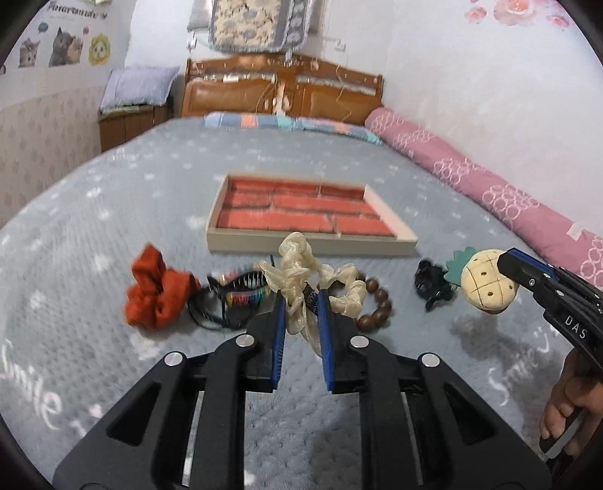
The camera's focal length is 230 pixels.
Input: the depth at the spot at pixel x=349, y=377?
[A] 61 mm
[B] 112 mm
Output: A
Input: Does the spot at pixel x=268, y=125 appear deeper in the image than the spot at pixel x=305, y=291?
[A] No
[B] Yes
Output: B
Input: Which is farther from the spot the photo was taken from, the spot at pixel x=360, y=296 or the spot at pixel x=279, y=346?
[A] the spot at pixel x=279, y=346
[B] the spot at pixel x=360, y=296
Output: B
Input: Depth of the spot at pixel x=295, y=135 from the viewer?
[A] 1952 mm
[B] 4787 mm
[C] 3056 mm
[D] 1246 mm
Output: D
Input: What distance is the spot at pixel x=490, y=228 from the camera at?
[A] 808 mm
[B] 555 mm
[C] 1178 mm
[D] 1716 mm
Output: B
